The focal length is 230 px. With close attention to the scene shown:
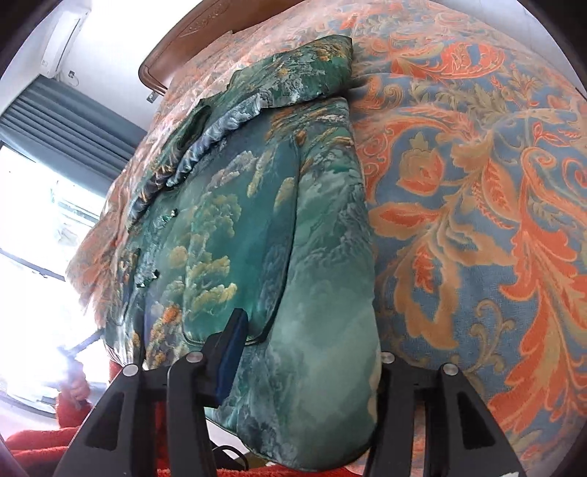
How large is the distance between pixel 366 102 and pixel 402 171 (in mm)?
98

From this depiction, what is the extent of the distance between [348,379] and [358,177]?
0.317 ft

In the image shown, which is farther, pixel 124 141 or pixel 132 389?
pixel 124 141

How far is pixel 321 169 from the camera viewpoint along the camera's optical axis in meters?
0.126

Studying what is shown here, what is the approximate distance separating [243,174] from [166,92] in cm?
175.9

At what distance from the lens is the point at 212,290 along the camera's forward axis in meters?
0.153

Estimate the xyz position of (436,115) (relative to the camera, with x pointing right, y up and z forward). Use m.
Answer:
(0.118, 0.110, 0.127)

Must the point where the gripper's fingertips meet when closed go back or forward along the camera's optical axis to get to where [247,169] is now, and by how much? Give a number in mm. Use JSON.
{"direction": "forward", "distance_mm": 60}

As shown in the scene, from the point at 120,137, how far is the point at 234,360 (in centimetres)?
280.7

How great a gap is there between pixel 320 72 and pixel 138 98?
2524 mm

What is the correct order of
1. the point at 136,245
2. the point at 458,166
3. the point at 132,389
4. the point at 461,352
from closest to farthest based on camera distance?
1. the point at 132,389
2. the point at 461,352
3. the point at 458,166
4. the point at 136,245

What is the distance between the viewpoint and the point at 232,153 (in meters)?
0.229

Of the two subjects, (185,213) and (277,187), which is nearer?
(277,187)

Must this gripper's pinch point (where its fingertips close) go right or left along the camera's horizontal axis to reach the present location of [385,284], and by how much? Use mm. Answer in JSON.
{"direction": "right", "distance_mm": 50}

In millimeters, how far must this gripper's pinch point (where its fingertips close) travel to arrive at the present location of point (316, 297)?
48

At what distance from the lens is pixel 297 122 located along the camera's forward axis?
18.1cm

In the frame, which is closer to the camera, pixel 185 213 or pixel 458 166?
pixel 458 166

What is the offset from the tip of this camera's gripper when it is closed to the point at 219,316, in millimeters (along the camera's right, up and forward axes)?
(-45, -5, 9)

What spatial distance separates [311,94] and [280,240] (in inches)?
6.93

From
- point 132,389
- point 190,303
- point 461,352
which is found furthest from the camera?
point 190,303

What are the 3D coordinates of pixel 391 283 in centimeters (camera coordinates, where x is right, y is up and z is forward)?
(5.4, -1.6, 11.0)

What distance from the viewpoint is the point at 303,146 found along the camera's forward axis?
6.00 inches

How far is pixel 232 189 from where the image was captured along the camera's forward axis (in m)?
0.187

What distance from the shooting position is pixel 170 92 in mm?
1160

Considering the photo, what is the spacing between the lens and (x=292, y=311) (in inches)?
3.52

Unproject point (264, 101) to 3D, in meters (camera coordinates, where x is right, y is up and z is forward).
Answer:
(-0.027, 0.172, 0.214)

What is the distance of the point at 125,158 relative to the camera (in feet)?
5.971
